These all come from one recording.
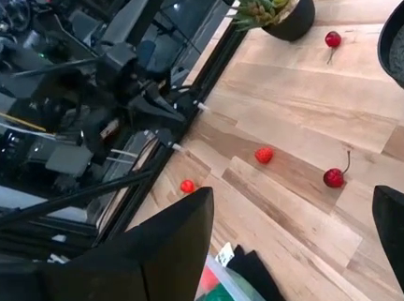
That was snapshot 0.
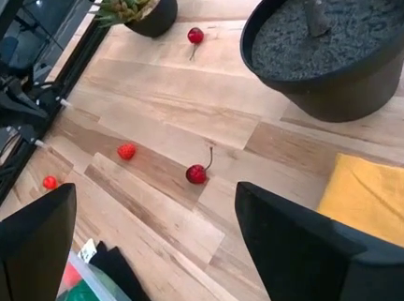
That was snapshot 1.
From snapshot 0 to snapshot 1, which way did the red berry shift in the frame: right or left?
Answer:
Left
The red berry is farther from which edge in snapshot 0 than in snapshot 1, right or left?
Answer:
Left
